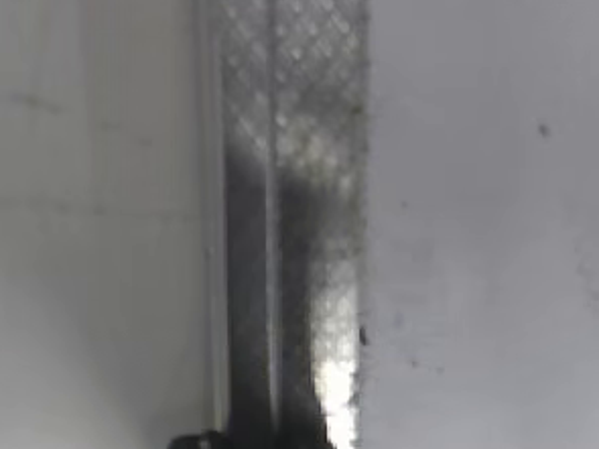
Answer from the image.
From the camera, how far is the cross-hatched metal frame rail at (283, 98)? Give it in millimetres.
The camera is 113 millimetres from the cross-hatched metal frame rail at (283, 98).
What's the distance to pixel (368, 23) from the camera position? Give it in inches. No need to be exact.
Approximately 4 inches.
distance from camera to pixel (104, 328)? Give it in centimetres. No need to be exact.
About 12 centimetres from the camera.
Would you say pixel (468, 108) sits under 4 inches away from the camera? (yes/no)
no
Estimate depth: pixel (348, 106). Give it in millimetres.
Looks like 116 millimetres.
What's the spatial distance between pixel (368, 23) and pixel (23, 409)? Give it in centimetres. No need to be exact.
Roughly 6 centimetres.
